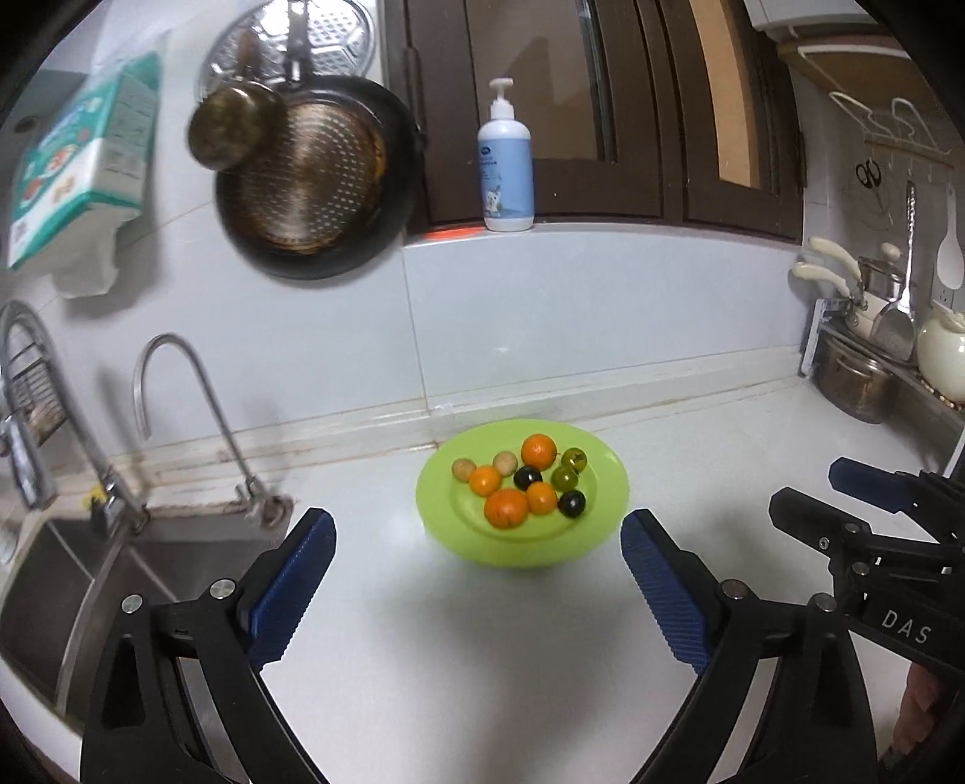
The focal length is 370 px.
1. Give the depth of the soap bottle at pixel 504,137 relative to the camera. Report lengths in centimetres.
About 31.3 centimetres
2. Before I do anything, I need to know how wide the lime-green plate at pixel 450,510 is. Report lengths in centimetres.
About 21.5 centimetres
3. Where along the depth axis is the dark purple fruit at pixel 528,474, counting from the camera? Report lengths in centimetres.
About 36.7 centimetres
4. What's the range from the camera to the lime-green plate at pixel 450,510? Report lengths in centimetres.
About 35.4 centimetres
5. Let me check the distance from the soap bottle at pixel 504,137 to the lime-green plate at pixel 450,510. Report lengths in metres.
About 0.391 metres
